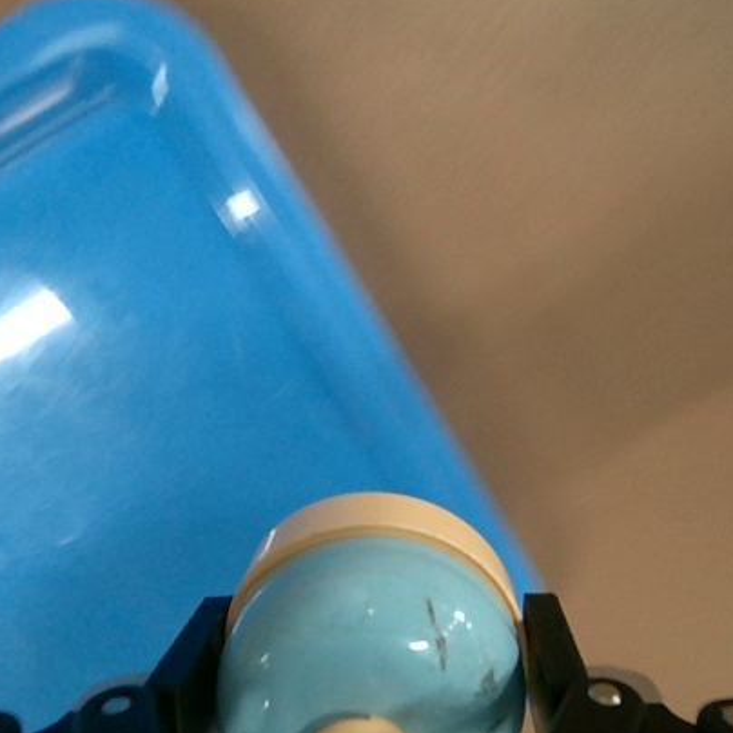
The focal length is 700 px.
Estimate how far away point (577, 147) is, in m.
0.237
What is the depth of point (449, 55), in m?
0.226
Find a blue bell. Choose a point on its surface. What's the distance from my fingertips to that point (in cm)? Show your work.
Where the fingertips would meet: pixel (379, 623), depth ≈ 16.4 cm
Blue bell: pixel (374, 652), depth ≈ 11.8 cm
Ahead = object depth − fingertip depth = 11.8 − 16.4 = -4.6 cm
Right of the fingertips ≈ 0.2 cm
Down from the fingertips ≈ -1.2 cm
Total distance = √(ahead² + right² + down²) = √((-4.6)² + 0.2² + (-1.2)²) = 4.8 cm
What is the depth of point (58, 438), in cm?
24.1
